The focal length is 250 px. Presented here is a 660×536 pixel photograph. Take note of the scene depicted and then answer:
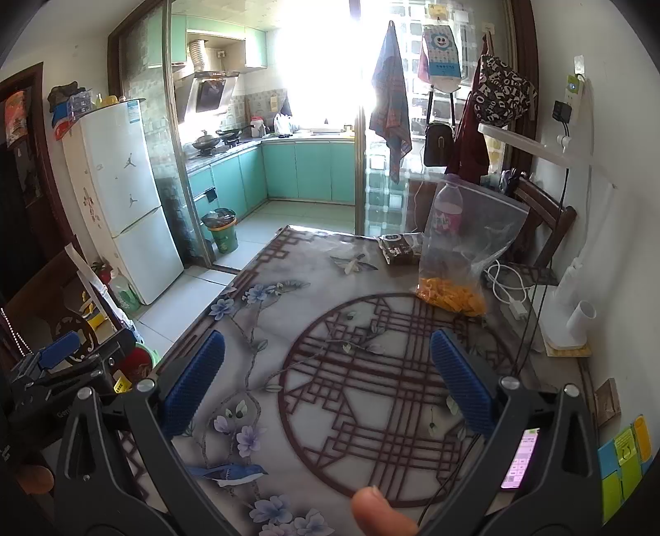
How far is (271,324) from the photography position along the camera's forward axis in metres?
0.487

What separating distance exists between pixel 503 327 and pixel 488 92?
0.753m

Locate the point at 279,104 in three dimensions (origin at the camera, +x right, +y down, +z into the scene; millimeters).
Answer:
(-636, -1987, 2813)

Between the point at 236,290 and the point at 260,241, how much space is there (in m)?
1.729

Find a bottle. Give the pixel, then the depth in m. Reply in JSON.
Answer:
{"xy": [448, 212], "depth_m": 0.478}

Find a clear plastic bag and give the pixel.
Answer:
(466, 248)

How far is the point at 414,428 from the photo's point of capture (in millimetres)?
298

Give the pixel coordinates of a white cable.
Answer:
(510, 285)

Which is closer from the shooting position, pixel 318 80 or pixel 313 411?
pixel 313 411

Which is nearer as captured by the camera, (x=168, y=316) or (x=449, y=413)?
(x=449, y=413)

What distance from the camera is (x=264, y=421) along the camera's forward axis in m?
0.318

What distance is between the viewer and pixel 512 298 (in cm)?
47.7

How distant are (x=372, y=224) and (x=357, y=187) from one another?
0.728 feet

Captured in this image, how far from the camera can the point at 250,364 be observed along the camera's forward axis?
408 millimetres

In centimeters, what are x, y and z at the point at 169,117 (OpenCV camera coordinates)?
(-106.1, -94.1, 125.6)

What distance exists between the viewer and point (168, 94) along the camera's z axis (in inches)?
45.29

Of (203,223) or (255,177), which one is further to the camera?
(255,177)

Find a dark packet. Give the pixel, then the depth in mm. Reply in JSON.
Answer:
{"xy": [400, 248], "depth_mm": 637}

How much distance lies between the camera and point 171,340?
1.313m

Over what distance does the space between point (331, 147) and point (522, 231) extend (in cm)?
215.2

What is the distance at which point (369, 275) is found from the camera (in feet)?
1.978
